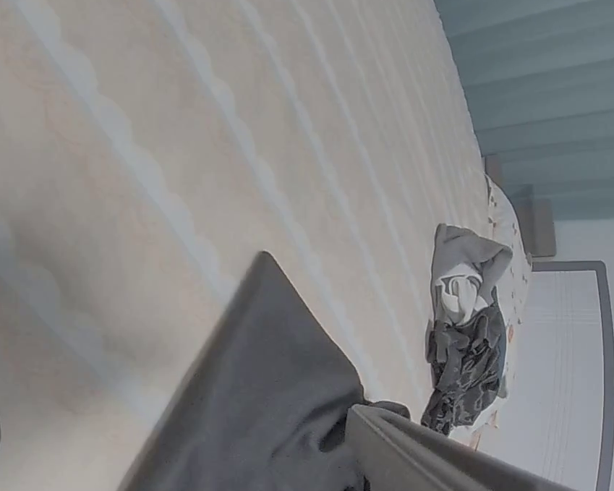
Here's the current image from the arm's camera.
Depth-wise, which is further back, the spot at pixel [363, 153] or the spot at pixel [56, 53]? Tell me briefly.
The farther one is the spot at pixel [363, 153].
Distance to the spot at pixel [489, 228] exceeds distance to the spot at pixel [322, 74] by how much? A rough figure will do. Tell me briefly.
It's 37 in deeper.
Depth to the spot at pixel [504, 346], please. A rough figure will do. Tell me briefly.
Somewhere near 31 in.
